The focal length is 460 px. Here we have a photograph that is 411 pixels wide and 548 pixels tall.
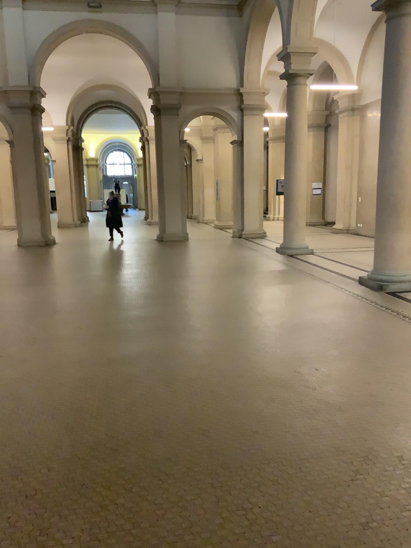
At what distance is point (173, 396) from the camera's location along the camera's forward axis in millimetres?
3488

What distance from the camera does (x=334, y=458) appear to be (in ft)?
8.71

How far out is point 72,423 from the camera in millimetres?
3109

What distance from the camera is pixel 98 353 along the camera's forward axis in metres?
4.41

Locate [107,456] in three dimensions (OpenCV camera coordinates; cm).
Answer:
(-58, 112, 272)

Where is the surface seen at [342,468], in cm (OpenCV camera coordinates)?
(77, 112, 255)

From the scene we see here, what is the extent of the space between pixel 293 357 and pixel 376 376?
75 centimetres

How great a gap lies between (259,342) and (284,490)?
227cm

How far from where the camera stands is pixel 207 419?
10.3 feet

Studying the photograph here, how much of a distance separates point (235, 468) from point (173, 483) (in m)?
0.36

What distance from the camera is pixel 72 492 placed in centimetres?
240

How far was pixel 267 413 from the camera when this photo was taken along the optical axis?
10.5ft

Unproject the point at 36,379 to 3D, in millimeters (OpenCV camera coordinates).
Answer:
(-1425, 940, 3861)

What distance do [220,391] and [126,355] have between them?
1.20 metres

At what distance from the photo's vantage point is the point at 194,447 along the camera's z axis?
279 cm

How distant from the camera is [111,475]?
2.54 m
